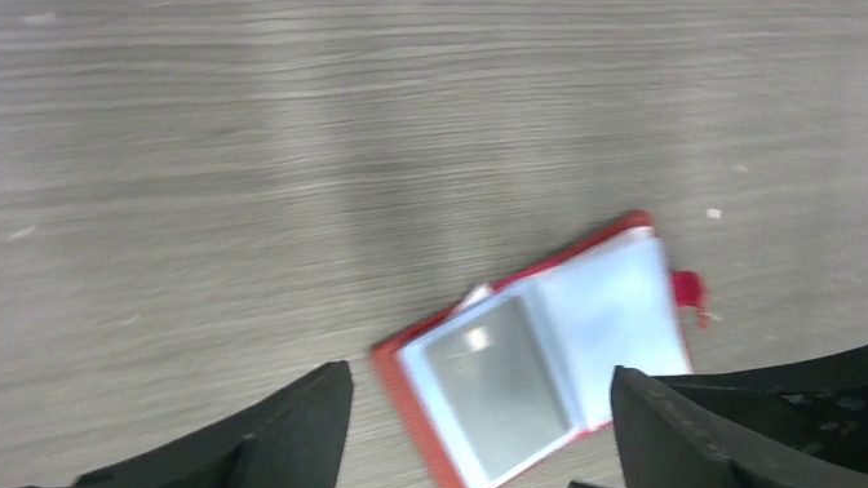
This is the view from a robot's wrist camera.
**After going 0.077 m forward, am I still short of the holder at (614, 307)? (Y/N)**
Y

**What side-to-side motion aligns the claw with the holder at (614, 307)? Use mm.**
68 mm to the right

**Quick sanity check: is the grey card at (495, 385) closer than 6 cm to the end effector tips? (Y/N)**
N

